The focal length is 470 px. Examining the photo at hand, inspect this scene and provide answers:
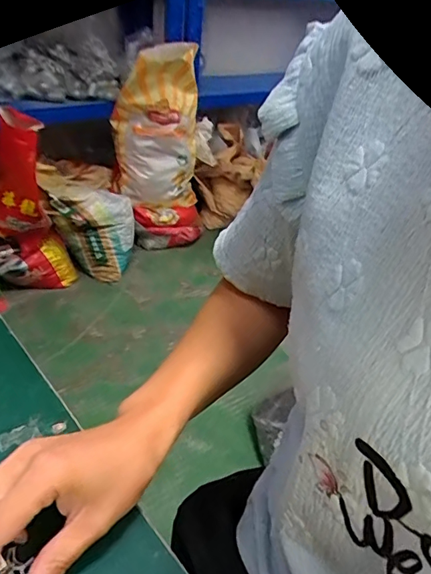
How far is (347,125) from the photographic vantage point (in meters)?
0.23

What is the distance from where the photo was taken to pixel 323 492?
23.6 centimetres

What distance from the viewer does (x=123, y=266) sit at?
1.91 m

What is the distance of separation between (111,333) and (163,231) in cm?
60.7

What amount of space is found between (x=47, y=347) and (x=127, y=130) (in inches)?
33.03

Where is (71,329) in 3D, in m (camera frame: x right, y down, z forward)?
(-0.483, 0.143, 1.568)

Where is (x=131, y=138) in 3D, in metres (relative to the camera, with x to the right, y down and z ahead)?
(-0.317, -0.560, 1.760)

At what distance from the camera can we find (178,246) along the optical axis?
2073mm

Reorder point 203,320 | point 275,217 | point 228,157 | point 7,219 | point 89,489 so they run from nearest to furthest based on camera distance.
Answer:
point 89,489
point 275,217
point 203,320
point 7,219
point 228,157

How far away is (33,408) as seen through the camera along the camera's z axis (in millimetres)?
357

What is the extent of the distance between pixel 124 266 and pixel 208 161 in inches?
23.31

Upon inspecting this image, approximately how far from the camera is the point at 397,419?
0.602 feet

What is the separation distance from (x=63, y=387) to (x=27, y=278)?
61.2 centimetres

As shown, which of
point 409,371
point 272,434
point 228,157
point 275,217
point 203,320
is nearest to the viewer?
point 409,371

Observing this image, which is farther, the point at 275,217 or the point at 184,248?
the point at 184,248

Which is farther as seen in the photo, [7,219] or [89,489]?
[7,219]

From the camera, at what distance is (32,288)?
1818 millimetres

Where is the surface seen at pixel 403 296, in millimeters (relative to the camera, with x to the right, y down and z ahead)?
(77, 4, 190)

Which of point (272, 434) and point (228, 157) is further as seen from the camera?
point (228, 157)

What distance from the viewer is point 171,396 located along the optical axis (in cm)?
32.2

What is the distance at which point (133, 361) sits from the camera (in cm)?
145.5

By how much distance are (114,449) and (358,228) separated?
0.19 m

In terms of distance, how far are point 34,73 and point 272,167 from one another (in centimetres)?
157.5
